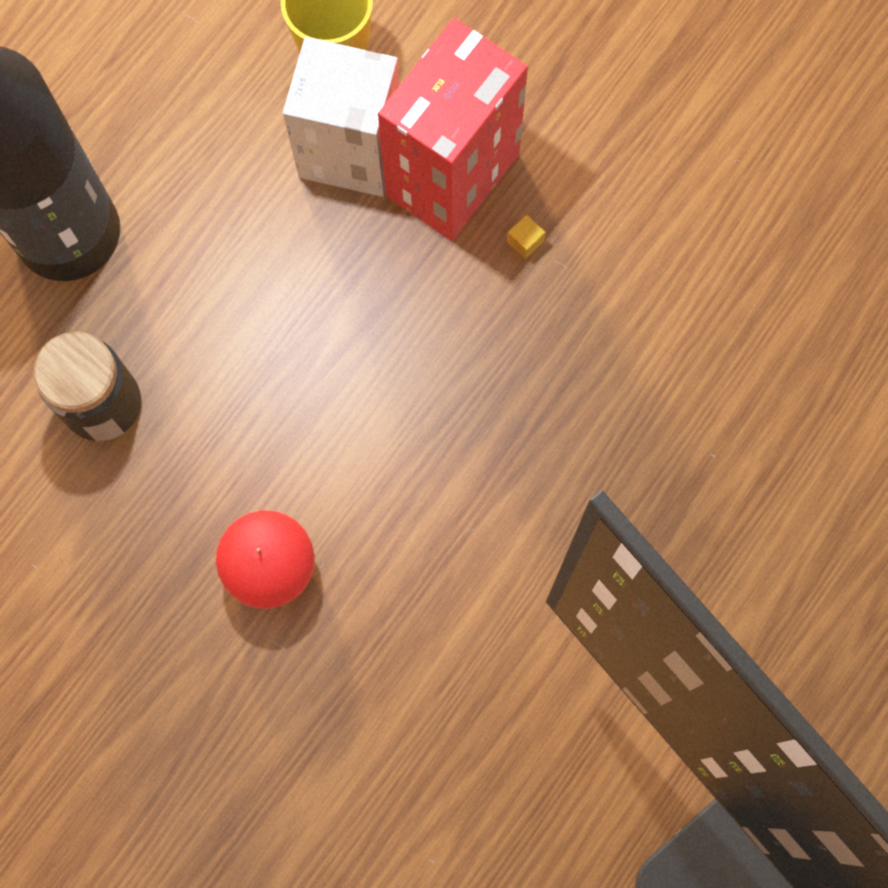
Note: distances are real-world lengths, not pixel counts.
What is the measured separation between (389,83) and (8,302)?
0.361 meters

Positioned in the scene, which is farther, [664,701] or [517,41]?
[517,41]

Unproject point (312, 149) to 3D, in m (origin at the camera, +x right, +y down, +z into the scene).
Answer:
(-0.103, -0.231, 1.214)

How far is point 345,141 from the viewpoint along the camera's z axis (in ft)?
3.879

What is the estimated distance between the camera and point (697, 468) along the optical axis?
1.219 m

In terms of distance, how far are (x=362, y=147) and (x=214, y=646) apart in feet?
1.312

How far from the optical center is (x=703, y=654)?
0.757m

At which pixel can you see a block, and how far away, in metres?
(526, 236), 1.242 metres

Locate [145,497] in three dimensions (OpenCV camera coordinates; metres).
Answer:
(-0.235, 0.042, 1.217)

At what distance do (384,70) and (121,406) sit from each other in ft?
1.060

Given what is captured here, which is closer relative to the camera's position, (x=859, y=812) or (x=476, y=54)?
(x=859, y=812)

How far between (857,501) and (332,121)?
50.1cm

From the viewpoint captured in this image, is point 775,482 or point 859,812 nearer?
point 859,812

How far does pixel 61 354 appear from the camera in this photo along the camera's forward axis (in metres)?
1.141

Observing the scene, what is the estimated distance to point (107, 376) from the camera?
1137 millimetres

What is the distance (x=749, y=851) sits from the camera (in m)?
1.142

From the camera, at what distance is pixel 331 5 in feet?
4.128

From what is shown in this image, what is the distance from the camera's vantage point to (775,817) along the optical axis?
2.970 ft
